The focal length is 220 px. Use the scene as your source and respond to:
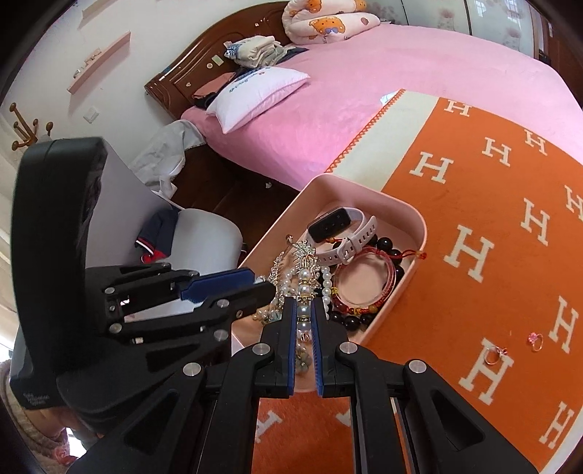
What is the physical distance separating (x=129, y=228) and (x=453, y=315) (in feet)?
2.937

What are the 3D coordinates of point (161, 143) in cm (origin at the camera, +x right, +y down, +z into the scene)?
(-74.1, -57.2, 91.4)

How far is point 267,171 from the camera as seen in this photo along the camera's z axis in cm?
84.6

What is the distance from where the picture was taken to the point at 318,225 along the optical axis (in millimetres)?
219

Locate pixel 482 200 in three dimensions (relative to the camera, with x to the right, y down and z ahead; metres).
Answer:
(0.198, -0.056, 0.181)

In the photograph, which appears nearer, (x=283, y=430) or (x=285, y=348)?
(x=285, y=348)

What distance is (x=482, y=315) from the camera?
0.142 m

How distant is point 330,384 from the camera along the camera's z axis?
0.066 metres

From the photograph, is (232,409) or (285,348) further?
(285,348)

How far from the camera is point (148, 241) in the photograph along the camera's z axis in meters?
0.651

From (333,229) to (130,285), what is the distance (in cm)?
18.6

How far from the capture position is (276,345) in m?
0.085

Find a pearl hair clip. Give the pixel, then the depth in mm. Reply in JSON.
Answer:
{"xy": [305, 288], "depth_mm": 181}

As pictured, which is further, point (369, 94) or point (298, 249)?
point (369, 94)

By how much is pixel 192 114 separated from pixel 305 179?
0.875 metres

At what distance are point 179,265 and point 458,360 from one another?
27.20 inches

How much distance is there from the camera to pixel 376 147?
0.266 meters

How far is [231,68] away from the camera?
107.6cm
